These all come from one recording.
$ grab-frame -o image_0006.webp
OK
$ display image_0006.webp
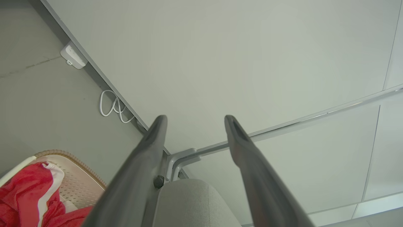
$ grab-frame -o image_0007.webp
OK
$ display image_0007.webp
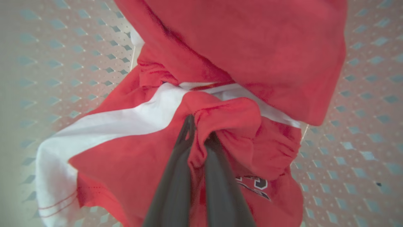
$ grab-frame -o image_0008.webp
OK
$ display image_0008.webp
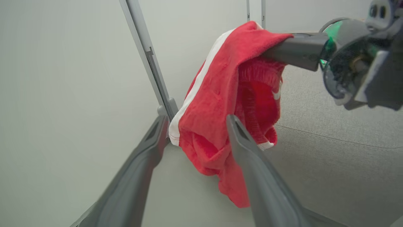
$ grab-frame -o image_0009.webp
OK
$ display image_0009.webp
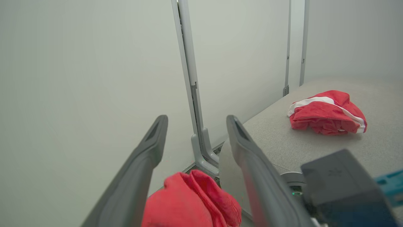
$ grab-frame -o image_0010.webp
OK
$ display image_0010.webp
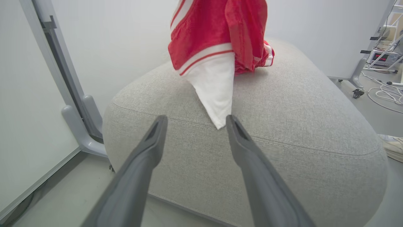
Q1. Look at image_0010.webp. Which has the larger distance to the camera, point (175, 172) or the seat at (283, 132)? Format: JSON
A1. {"result": "point (175, 172)"}

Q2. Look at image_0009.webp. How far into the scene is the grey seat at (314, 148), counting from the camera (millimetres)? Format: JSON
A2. {"result_mm": 402}

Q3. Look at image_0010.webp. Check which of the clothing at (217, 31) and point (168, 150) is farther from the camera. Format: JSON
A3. {"result": "point (168, 150)"}

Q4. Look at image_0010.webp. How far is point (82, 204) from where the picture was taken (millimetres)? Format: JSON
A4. {"result_mm": 457}

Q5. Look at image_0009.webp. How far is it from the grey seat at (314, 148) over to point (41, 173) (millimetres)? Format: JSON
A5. {"result_mm": 768}

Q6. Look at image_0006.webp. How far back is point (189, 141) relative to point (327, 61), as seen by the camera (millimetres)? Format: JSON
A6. {"result_mm": 260}

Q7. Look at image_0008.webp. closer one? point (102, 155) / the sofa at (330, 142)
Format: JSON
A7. {"result": "sofa at (330, 142)"}

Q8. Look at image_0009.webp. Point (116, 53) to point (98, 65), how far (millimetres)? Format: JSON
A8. {"result_mm": 68}

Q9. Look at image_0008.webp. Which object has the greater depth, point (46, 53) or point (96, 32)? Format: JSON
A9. {"result": "point (96, 32)"}

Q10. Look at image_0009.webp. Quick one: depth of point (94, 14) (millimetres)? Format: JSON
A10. {"result_mm": 437}

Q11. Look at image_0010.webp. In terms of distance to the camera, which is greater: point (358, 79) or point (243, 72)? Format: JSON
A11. {"result": "point (358, 79)"}

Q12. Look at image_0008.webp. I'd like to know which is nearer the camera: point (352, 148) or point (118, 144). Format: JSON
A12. {"result": "point (352, 148)"}

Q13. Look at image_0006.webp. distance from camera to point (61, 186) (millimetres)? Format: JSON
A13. {"result_mm": 404}

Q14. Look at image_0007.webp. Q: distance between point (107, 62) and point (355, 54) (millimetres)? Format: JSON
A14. {"result_mm": 204}

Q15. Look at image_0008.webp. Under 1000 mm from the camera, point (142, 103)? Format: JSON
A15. {"result": true}

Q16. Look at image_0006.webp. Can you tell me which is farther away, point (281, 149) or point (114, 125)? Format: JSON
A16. {"result": "point (281, 149)"}

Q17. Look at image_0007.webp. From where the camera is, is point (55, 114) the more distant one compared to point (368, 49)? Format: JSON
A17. {"result": true}

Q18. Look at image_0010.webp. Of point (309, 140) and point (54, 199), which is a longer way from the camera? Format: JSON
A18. {"result": "point (54, 199)"}

